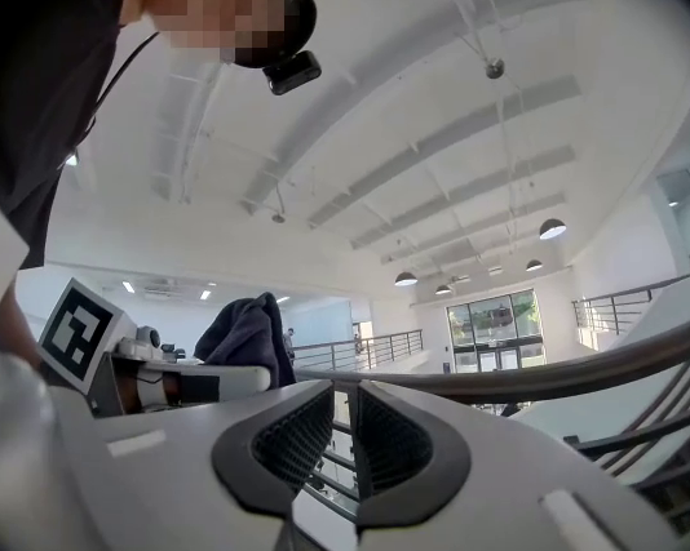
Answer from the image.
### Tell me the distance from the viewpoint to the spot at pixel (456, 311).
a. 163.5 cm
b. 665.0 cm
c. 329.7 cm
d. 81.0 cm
b

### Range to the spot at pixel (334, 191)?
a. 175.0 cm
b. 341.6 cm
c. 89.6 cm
b

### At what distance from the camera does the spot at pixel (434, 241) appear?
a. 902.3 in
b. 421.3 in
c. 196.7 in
c

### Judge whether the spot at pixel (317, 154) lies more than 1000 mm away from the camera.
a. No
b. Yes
b

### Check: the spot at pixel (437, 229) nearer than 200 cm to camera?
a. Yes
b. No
b

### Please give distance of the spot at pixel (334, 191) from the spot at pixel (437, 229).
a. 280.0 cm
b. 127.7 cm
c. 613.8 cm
a

